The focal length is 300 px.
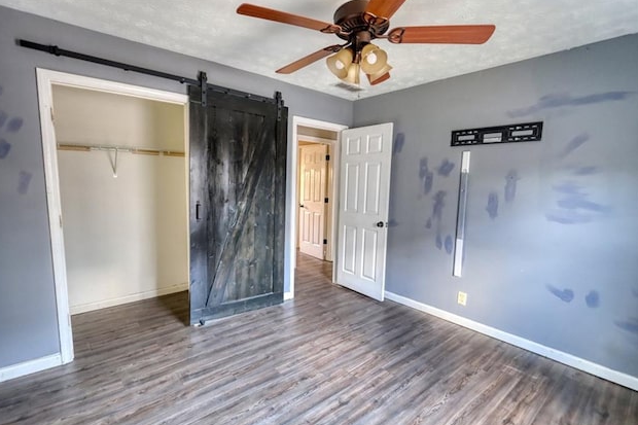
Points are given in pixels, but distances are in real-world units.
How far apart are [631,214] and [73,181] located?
4.87 metres

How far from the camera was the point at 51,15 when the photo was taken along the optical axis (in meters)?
2.06

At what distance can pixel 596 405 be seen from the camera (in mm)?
2049

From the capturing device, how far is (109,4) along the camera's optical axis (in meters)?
1.92

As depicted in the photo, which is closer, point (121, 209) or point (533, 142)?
point (533, 142)

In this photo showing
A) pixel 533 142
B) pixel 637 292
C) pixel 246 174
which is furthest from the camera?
pixel 246 174

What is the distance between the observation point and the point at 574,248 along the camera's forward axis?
7.92 feet

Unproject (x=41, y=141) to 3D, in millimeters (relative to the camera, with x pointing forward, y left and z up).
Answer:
(2110, 1988, 508)

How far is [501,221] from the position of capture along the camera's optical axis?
9.15 ft

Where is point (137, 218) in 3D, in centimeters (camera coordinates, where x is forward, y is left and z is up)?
(345, 212, -7)

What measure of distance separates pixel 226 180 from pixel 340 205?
66.1 inches

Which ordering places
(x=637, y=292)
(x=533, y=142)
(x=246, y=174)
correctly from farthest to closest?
(x=246, y=174) → (x=533, y=142) → (x=637, y=292)

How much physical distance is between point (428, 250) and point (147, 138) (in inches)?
136

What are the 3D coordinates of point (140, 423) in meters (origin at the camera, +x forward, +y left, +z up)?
(1.75, 1.07, -1.26)

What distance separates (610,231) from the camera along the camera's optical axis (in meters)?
2.26

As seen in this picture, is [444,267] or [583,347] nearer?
[583,347]

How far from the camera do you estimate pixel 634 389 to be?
2.20 meters

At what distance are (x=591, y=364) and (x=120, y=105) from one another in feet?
16.4

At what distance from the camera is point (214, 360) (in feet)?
7.85

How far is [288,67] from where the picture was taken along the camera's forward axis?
207cm

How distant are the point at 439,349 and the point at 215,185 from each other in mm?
2595

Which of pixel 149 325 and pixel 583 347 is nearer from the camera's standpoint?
pixel 583 347

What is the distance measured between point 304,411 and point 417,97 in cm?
321
